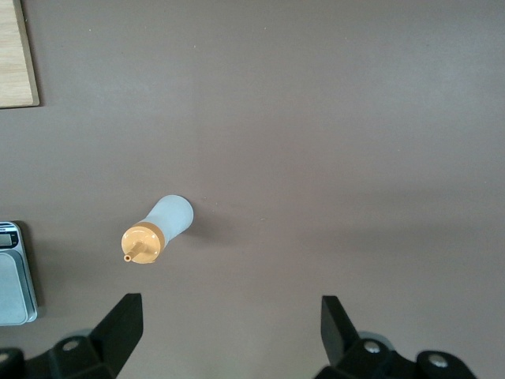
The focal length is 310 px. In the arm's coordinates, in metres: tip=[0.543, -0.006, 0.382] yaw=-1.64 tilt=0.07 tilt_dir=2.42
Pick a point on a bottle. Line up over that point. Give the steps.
Bottle: pixel (158, 229)
Spot straight below the gripper: (255, 187)
Offset right in the picture: about -0.128 m
Offset up in the picture: about -0.034 m
Picture right, in the arm's axes = (cos(yaw), sin(yaw)) = (cos(-1.64), sin(-1.64)) = (-0.069, -0.998)
Picture up, in the arm's axes = (-sin(yaw), cos(yaw)) = (0.998, -0.069)
Move = offset right * picture right + offset up * picture up = -0.128 * (-0.069, -0.998) + (-0.034) * (0.998, -0.069) = (-0.025, 0.130) m
Goal = tip + move = (0.543, -0.006) + (-0.025, 0.130) = (0.518, 0.124) m
Distance to move = sqrt((-0.025)^2 + 0.130^2) = 0.132 m
Lined up already (within 0.02 m)? 0.132 >= 0.02, so no
